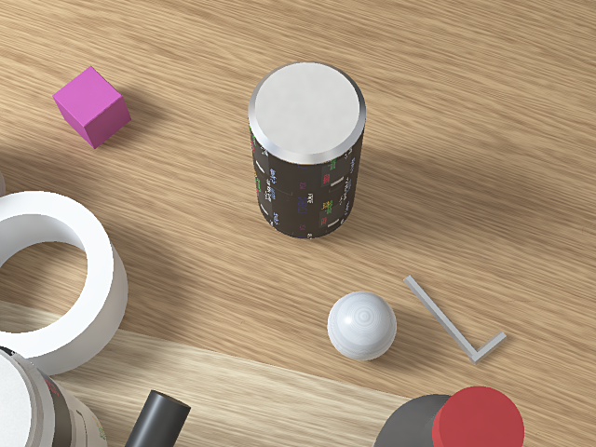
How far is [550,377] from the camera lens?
1.783 feet

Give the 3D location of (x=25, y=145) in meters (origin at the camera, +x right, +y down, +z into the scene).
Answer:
(-0.191, -0.055, 0.606)

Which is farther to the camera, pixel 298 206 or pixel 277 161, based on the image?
pixel 298 206

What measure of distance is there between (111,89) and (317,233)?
17.0cm

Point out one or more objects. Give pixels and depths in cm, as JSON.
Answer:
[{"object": "can", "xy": [306, 146], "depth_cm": 46.9}, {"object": "ball", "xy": [361, 325], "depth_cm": 51.3}]

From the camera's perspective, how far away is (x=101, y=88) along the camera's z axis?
58.4 cm

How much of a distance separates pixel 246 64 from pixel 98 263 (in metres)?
0.196

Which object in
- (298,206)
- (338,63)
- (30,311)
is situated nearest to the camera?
(298,206)

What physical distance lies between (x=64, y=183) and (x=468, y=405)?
0.375 m

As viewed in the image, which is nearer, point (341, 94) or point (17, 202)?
point (341, 94)

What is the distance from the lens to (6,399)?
15.37 inches

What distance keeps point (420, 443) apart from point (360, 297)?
18.3cm

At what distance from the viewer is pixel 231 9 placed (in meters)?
0.649

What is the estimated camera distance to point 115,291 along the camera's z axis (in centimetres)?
52.8

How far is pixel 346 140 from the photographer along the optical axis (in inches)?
18.53

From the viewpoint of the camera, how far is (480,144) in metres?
0.605

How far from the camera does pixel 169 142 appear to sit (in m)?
0.607

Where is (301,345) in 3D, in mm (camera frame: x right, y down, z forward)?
(2, 78, 552)
